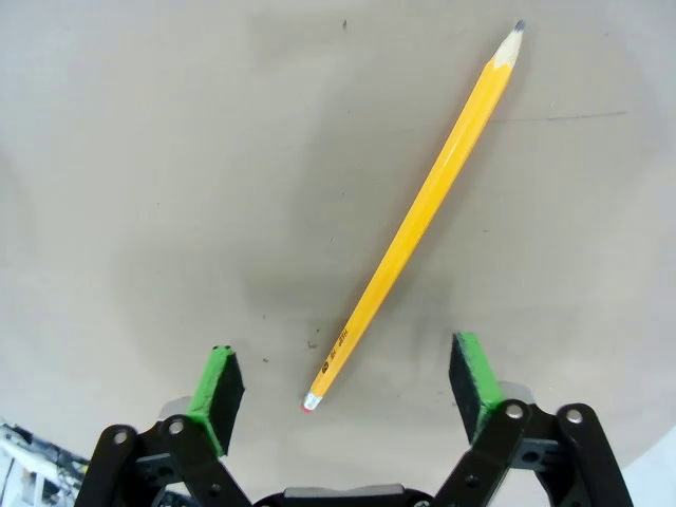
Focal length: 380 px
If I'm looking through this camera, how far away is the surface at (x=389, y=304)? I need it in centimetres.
14.5 centimetres
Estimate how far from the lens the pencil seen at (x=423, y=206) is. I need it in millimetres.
115 millimetres
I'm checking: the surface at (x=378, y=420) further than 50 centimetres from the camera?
no
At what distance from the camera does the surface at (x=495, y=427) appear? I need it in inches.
3.4 inches
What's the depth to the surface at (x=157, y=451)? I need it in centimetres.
8.6 centimetres
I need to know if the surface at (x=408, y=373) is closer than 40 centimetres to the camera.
yes
